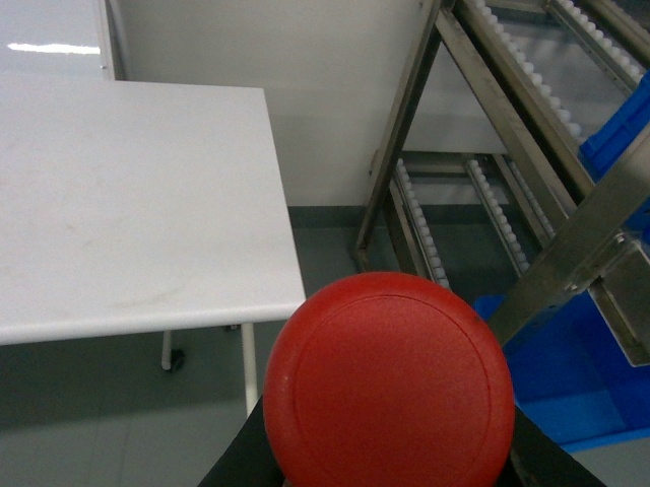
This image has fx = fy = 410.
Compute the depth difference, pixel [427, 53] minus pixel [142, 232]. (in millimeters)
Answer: My estimate is 447 mm.
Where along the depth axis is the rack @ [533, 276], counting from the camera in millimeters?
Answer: About 635 mm.
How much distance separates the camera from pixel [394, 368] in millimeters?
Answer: Close to 64 mm.
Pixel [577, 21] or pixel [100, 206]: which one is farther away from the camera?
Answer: The more distant is pixel [577, 21].
